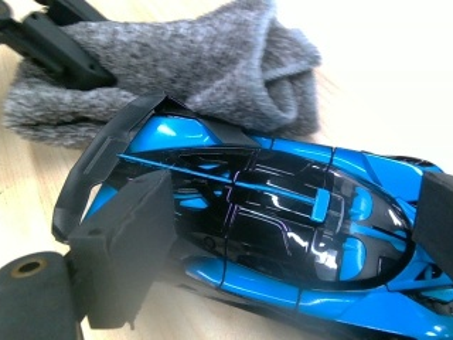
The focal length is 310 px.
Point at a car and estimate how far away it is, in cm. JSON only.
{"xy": [293, 245], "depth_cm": 9.4}
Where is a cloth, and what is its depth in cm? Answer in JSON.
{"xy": [231, 63], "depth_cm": 12.0}
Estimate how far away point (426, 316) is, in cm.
8.8
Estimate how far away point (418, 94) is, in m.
0.166
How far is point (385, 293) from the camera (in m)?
0.092
